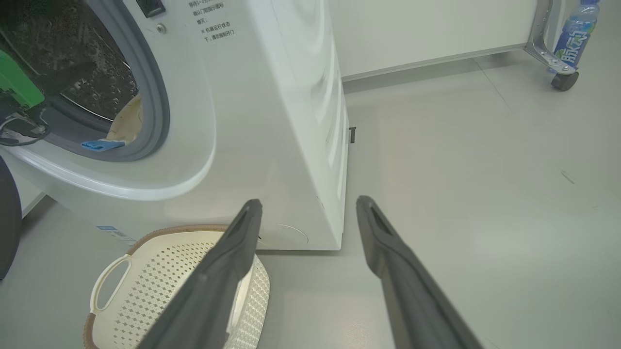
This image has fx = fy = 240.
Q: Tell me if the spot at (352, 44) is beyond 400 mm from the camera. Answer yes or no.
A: yes
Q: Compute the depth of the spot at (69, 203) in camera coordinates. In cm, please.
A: 48.4 cm
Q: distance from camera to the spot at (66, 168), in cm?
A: 41.5 cm
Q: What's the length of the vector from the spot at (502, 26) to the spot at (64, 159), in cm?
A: 107.0 cm
